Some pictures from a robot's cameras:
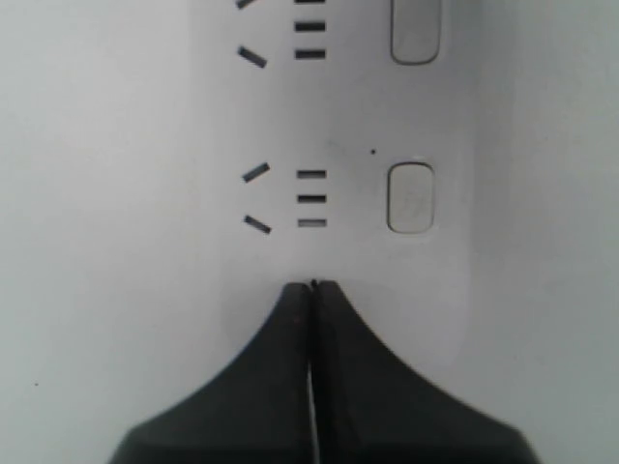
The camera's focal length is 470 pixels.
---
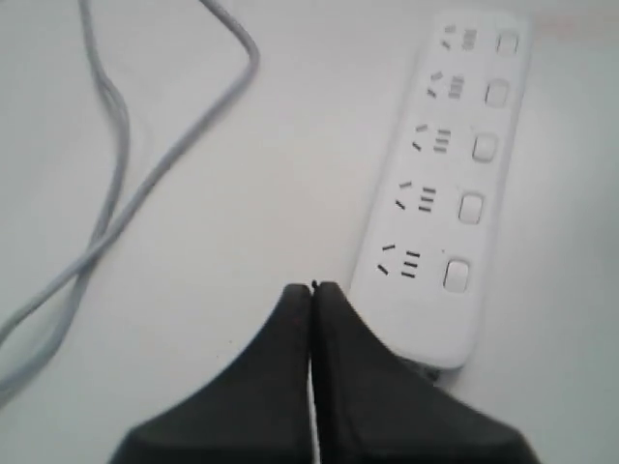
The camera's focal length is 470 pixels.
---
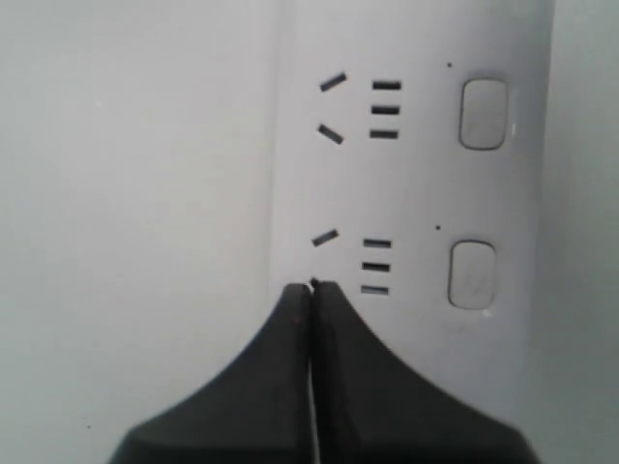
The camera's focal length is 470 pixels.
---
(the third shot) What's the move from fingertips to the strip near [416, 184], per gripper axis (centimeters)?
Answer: right 2.8cm; up 3.2cm; forward 2.4cm
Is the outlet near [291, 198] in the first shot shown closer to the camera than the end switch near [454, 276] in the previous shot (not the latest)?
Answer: yes
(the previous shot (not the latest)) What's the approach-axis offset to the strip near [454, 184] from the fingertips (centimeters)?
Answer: roughly 17.4cm
